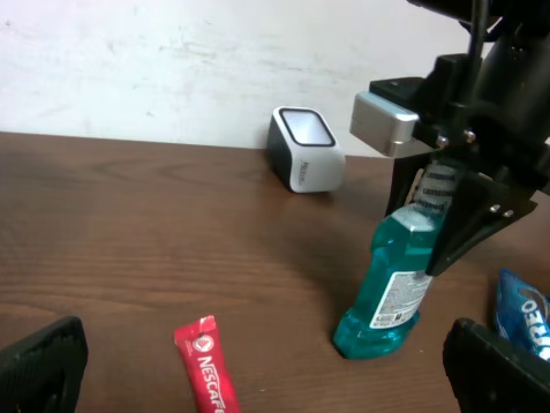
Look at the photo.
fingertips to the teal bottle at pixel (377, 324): 21 centimeters
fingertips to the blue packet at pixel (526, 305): 34 centimeters
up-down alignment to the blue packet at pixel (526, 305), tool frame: down: 15 centimeters
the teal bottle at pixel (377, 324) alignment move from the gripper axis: right: 9 centimeters and down: 13 centimeters
